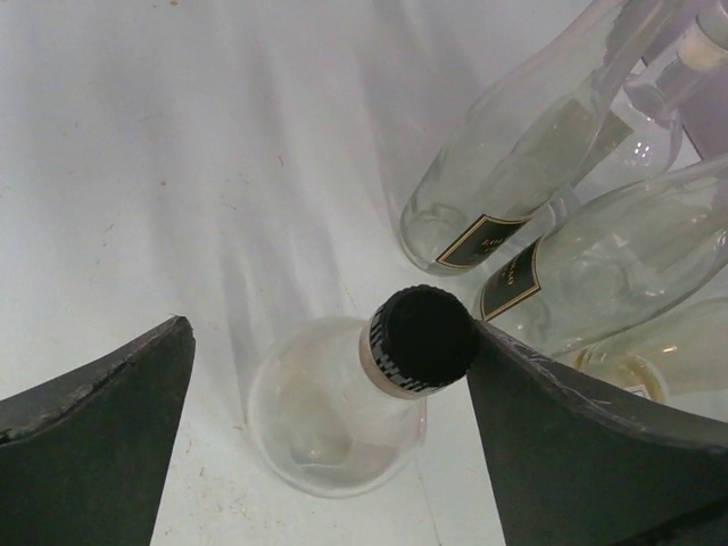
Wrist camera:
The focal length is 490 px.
Tell me how much more distant the surface at x=162, y=221 is than the surface at x=34, y=420. Report lengths in inches. Reply in plain English. -> The difference in camera distance, the surface at x=162, y=221 minus the surface at x=34, y=420, is 12.5 inches.
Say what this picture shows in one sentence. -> A gripper's two dark fingers reach towards a black-capped bottle on a white surface, with several clear glass bottles standing to the right.
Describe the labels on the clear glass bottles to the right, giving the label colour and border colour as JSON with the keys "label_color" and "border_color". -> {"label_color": "black", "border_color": "gold"}
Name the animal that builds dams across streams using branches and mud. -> The beaver builds dams from branches and mud.
What is the direct line distance between the surface at x=162, y=221 and the black cap at x=423, y=338 (inches)? Reply in plain English. -> A straight line from the surface at x=162, y=221 to the black cap at x=423, y=338 would be 12.6 inches long.
Using depth, how far is the surface at x=423, y=302 from the surface at x=688, y=217 (inches)? Reply in plain English. -> The distance from the surface at x=423, y=302 to the surface at x=688, y=217 is 7.9 inches.
Which of the black cap at x=423, y=338 and the surface at x=592, y=99 is the camera farther from? Reply in plain English. -> Of the black cap at x=423, y=338 and the surface at x=592, y=99, the more remote from the camera is the surface at x=592, y=99.
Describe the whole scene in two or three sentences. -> Seen from above, a bottle with a black cap stands on a pale surface scattered with small specks, near two dark gripper fingers. Several clear glass bottles are grouped on the right, some of them with dark labels. The left side of the surface is mostly empty.
